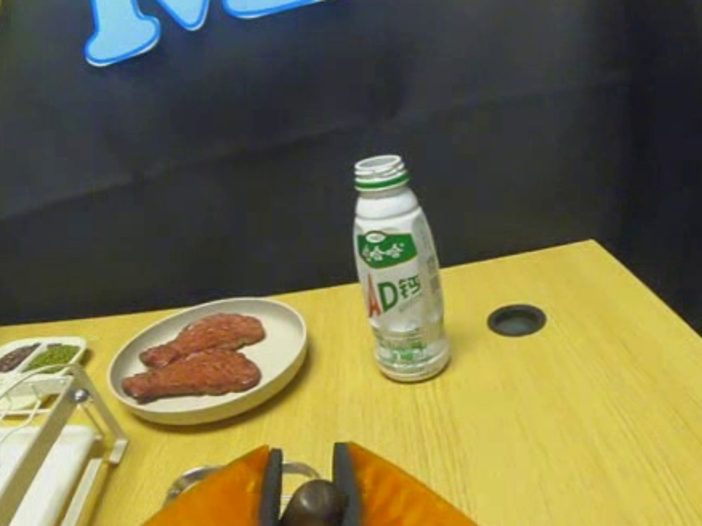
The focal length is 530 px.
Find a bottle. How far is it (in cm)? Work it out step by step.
Location: (395, 238)
Endpoints: (358, 276), (436, 260)
Span in pixels = √((436 - 358)² + (276 - 260)²) = 80 px
Physical span ≈ 5.7 cm
Depth = focal length × physical span / span in pixels = 530 × 5.7 / 80 = 37.8 cm
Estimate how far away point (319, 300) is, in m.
0.59
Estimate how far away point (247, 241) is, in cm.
65.7
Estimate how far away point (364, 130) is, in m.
0.59
